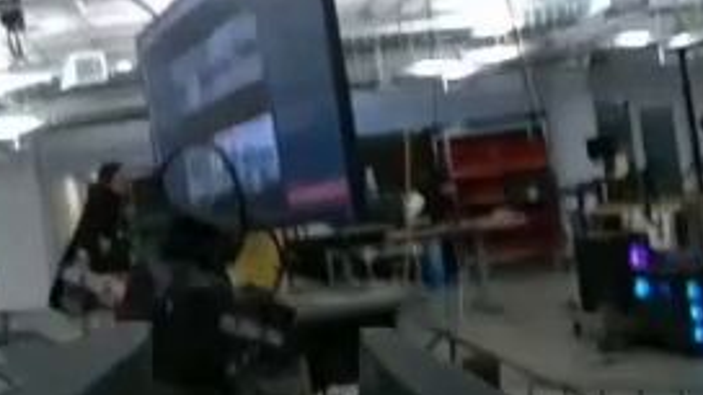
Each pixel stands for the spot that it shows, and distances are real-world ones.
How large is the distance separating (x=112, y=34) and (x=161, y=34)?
3903 millimetres

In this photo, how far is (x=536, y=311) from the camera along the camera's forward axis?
5.970 meters

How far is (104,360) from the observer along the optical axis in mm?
87

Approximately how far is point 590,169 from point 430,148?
100.0 centimetres

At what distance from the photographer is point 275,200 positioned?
1.228 meters

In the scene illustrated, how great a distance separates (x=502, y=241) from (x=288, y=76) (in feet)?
15.014

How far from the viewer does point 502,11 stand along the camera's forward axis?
5508 millimetres

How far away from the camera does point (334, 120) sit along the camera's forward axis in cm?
107.2

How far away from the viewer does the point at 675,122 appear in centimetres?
566.2

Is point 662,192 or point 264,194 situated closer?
point 264,194

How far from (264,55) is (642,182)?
4.789 m

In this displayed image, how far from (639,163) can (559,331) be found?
3.813 feet

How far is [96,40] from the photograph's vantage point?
5.147 m

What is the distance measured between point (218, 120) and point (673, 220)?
4633mm

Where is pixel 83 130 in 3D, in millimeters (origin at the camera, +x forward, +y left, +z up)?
(5165, 1695, 432)

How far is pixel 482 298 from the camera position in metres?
5.640

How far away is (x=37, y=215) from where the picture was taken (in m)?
5.038

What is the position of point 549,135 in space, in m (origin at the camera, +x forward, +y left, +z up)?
(5.653, -1.197, 0.385)

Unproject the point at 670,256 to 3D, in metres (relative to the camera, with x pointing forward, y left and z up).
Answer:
(5.427, -1.830, -0.356)
